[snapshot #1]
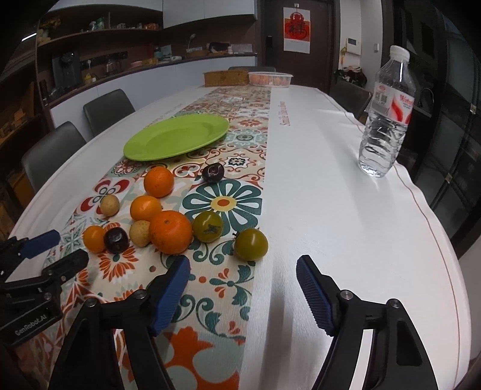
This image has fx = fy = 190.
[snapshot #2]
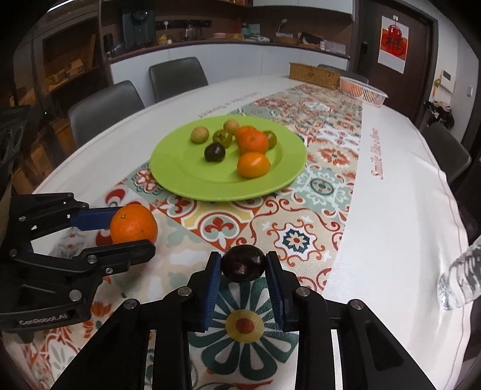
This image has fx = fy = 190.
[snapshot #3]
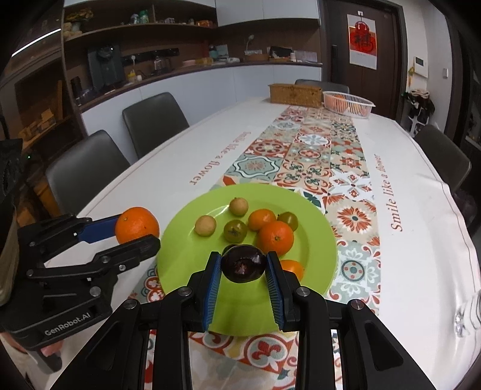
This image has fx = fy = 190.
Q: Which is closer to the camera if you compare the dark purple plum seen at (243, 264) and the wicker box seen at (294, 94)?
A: It looks like the dark purple plum is nearer.
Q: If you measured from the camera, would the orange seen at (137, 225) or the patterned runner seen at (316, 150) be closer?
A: The orange is in front.
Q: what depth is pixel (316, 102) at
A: About 71.7 centimetres from the camera.
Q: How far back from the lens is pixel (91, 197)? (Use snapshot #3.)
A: Somewhere near 58.5 centimetres.
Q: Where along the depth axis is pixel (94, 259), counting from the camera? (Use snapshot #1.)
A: The depth is 15.2 centimetres.
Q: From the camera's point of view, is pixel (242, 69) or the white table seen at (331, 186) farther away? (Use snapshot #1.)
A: Pixel (242, 69) is more distant.
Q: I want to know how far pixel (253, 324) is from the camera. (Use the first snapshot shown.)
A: Maybe 11.8 centimetres.
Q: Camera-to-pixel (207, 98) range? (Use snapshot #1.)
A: I'd say 64.7 centimetres.
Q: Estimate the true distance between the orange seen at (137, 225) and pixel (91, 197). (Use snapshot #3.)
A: That's roughly 72.2 centimetres.
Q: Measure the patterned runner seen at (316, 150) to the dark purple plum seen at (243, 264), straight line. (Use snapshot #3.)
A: Estimated: 38.3 centimetres.
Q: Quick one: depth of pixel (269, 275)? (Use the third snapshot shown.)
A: It's roughly 10.6 centimetres from the lens.
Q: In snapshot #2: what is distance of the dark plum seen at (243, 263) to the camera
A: Its depth is about 11.4 centimetres.
